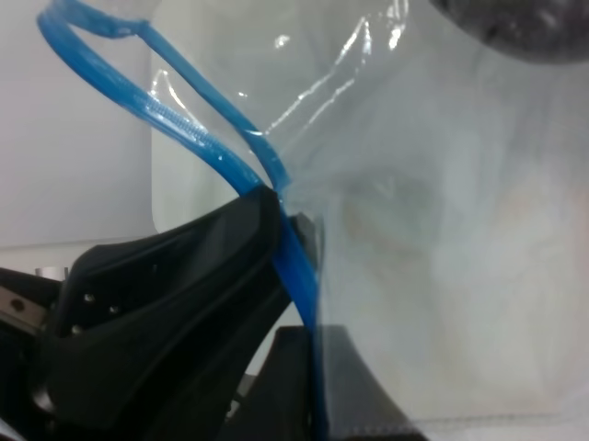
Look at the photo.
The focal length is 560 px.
Guess how far the spot at pixel (505, 176) is from the lens.
Answer: 9.6in
Estimate the distance from the camera to the spot at pixel (105, 224).
Answer: 32.7in
Is the spot at pixel (443, 68) nearer the camera than the spot at pixel (22, 101), or is it the reverse?
Answer: the spot at pixel (443, 68)
camera to the spot at pixel (278, 405) distance pls
Answer: 3.4in
What depth would a depth sensor at the camera report for the spot at pixel (518, 310)?
Answer: 9.6in
Calculate the distance from the spot at pixel (518, 310) to the spot at pixel (105, 224).
Answer: 27.5in
